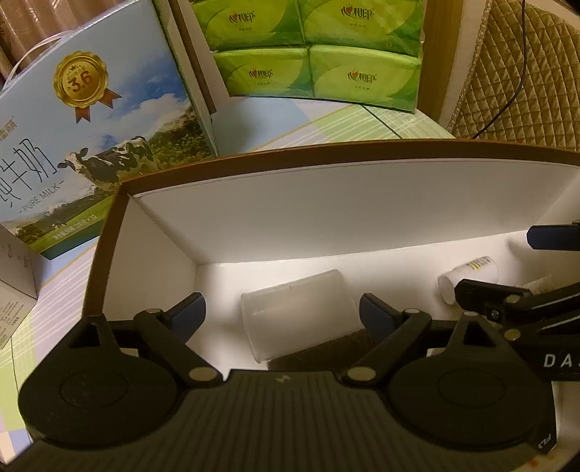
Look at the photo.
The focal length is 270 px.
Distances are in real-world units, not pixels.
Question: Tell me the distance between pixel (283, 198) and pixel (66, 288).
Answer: about 27.9 cm

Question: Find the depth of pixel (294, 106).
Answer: about 32.4 cm

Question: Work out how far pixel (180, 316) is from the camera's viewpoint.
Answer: about 10.8 cm

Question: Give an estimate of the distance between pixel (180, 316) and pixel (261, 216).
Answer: about 8.0 cm

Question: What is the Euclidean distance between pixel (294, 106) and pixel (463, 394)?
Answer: about 34.5 cm

